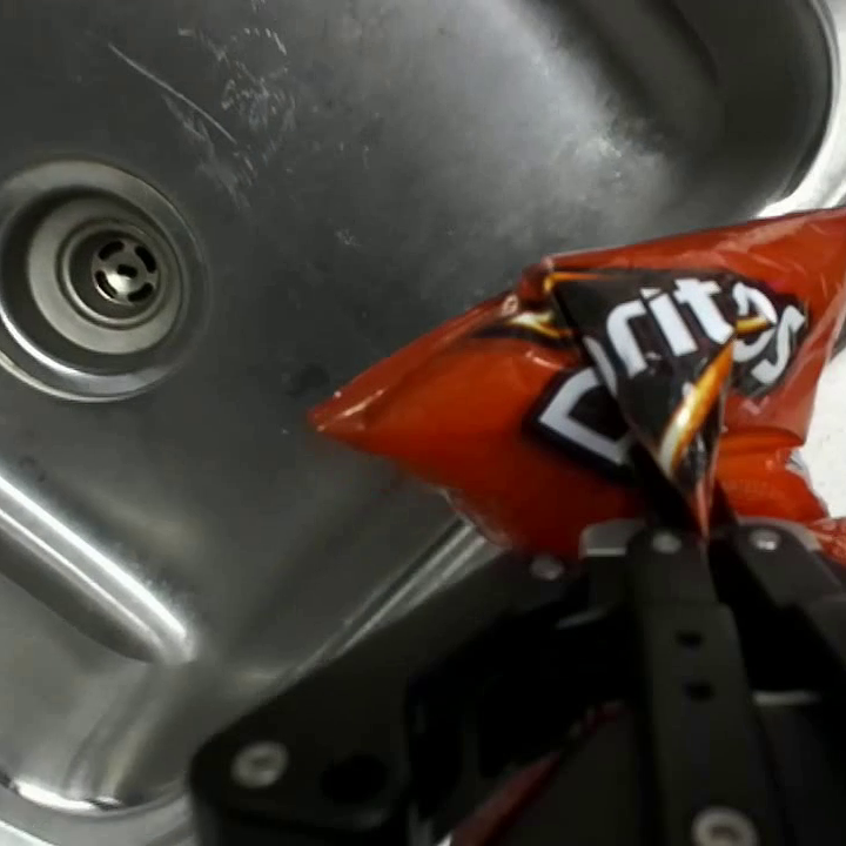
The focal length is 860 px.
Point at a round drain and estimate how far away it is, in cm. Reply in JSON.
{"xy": [76, 254], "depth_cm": 43.2}
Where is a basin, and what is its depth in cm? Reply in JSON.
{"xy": [123, 209], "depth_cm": 41.4}
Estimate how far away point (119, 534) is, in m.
0.436
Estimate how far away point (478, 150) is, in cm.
40.3
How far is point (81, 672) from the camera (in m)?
0.399
